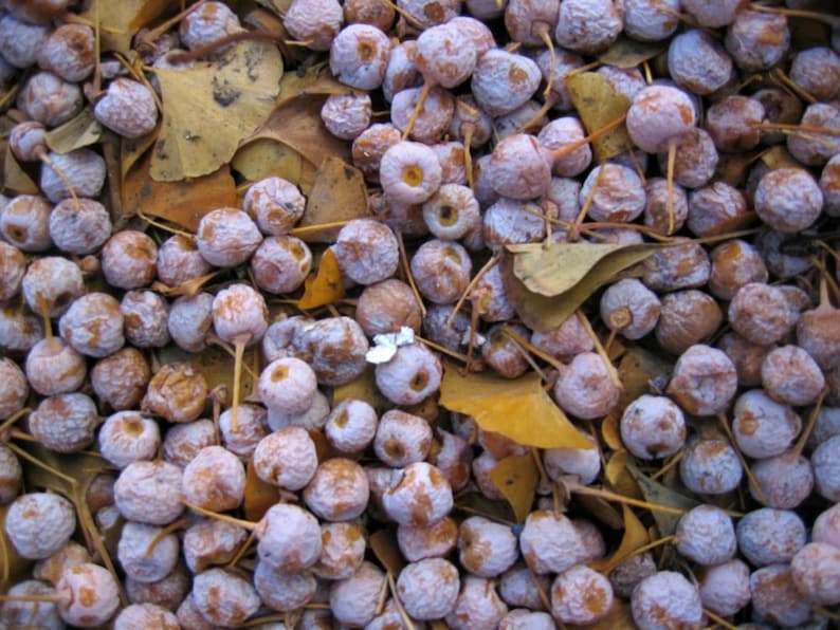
| distance the decaying leaf fragment at (562,277) to the yellow ginkgo leaf at (510,408) | 2 inches |
| camera-to-yellow ginkgo leaf at (510,408) distance | 18 inches |
| distance from camera to the spot at pixel (788,223) | 18 inches |
| the spot at pixel (576,123) z-depth | 19 inches |
